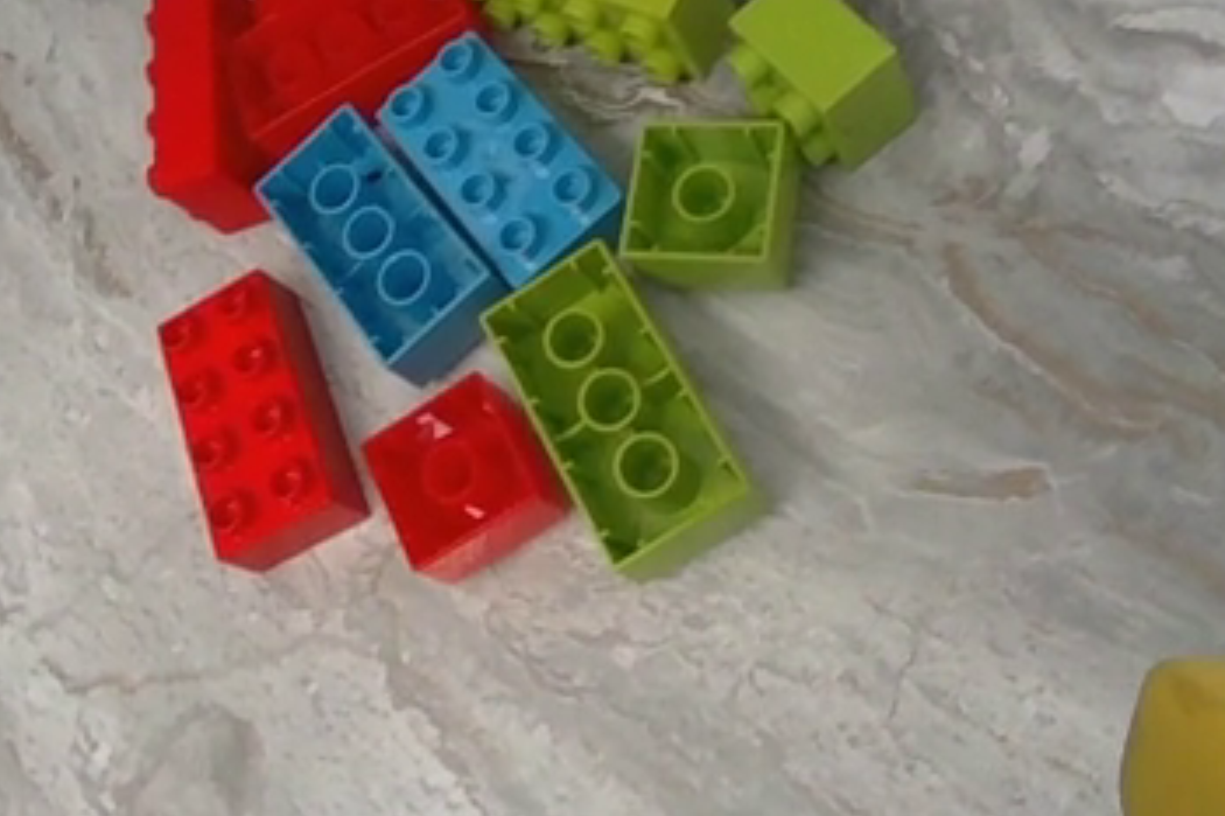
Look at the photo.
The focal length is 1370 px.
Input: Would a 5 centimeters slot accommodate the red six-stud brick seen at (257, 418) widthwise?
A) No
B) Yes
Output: B
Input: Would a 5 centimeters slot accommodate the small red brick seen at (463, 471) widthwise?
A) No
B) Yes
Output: B
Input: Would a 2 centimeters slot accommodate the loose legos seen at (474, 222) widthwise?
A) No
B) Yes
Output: A
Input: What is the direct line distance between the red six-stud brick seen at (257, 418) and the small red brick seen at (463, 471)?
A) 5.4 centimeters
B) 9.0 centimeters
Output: A
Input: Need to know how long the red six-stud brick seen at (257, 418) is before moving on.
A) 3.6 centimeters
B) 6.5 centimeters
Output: B
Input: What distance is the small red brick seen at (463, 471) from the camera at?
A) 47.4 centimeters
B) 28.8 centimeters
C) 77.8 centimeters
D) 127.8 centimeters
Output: B
